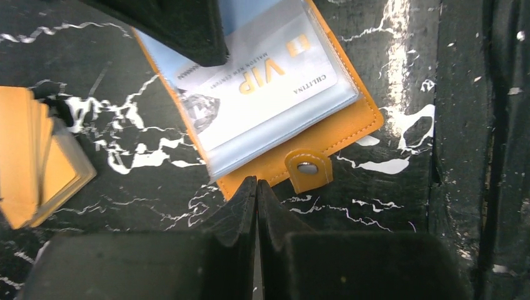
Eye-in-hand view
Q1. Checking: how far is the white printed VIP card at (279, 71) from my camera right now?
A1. Looks like 145 mm.

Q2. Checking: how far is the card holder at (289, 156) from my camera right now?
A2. Looks like 143 mm.

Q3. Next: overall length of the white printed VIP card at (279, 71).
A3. Probably 84 mm.

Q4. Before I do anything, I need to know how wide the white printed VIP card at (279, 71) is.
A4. Looks like 52 mm.

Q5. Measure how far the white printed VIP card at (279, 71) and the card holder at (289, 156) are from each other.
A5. approx 46 mm

